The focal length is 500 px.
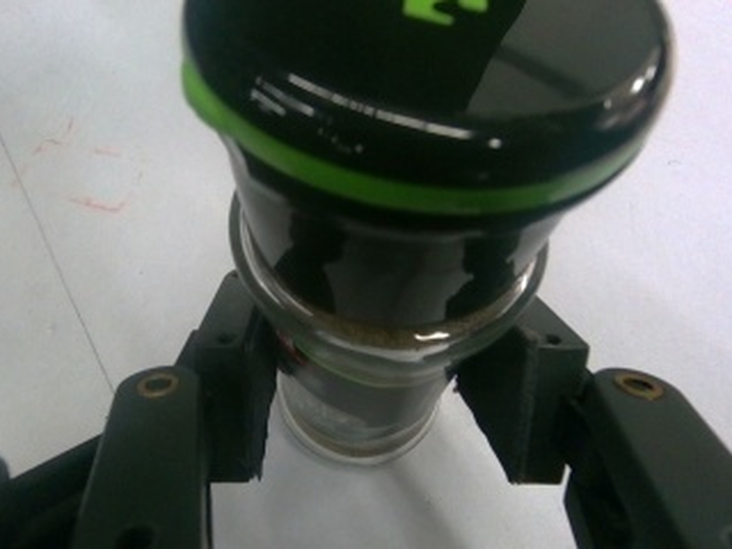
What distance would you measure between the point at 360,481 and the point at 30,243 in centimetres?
12.4

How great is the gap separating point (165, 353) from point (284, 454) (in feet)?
0.143

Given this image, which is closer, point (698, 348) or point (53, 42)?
point (698, 348)

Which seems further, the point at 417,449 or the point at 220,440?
the point at 417,449

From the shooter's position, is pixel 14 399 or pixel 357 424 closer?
pixel 357 424

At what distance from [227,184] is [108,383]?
74mm

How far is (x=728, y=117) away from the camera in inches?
7.66

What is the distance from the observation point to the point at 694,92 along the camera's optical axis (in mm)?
201

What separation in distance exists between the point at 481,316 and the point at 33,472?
0.059m

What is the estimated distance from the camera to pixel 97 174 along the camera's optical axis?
0.164 m

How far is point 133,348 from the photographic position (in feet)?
0.439

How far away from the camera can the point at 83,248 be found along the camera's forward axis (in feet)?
0.489

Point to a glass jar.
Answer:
[387, 309]

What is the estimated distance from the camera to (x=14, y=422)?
121mm

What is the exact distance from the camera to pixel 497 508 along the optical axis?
120 millimetres

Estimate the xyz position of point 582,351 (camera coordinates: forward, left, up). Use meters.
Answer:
(0.074, -0.031, -0.011)

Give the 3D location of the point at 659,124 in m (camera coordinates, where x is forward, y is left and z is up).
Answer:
(0.191, -0.107, 0.055)

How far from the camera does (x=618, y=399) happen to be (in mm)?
67
